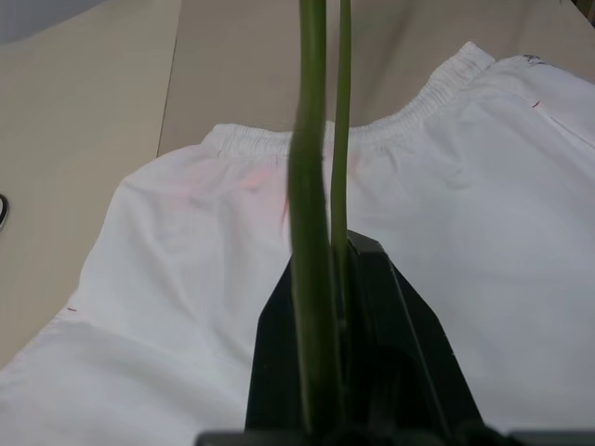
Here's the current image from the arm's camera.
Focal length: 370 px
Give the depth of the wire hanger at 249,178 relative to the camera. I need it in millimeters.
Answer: can't see any wire hanger
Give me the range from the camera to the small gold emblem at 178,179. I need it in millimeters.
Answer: not in frame
Is the shorts at 187,278 more than 510 mm from where the picture was taken? Write 1 for yes and 0 for no.
Answer: 0
